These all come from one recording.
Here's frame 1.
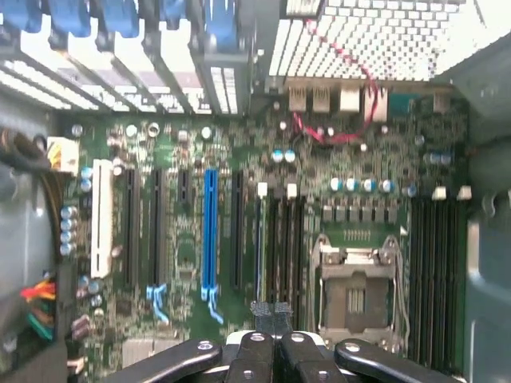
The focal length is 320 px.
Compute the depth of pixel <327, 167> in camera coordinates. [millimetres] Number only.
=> 250
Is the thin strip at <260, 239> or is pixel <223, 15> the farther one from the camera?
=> thin strip at <260, 239>
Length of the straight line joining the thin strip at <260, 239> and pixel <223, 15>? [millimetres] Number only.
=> 154
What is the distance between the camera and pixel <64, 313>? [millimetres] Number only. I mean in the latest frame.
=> 225
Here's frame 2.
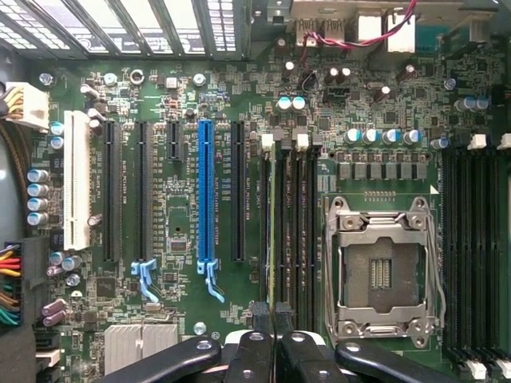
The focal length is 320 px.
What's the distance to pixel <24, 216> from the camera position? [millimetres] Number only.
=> 201
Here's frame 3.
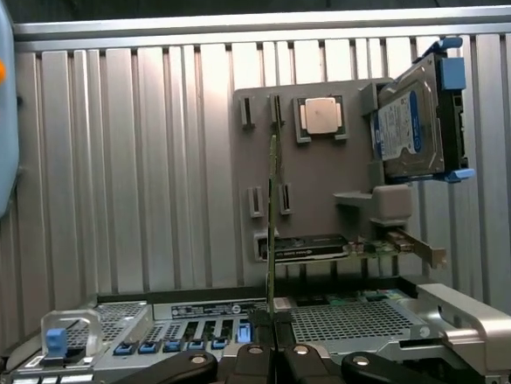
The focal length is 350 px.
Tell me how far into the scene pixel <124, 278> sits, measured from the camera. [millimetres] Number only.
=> 428
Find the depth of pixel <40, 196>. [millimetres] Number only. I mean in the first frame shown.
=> 227
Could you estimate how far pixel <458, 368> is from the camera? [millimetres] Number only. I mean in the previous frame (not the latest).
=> 201
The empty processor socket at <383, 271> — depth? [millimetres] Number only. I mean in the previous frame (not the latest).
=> 209
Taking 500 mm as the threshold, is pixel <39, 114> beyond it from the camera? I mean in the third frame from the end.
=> No.
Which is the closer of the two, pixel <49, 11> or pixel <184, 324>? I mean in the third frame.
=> pixel <184, 324>
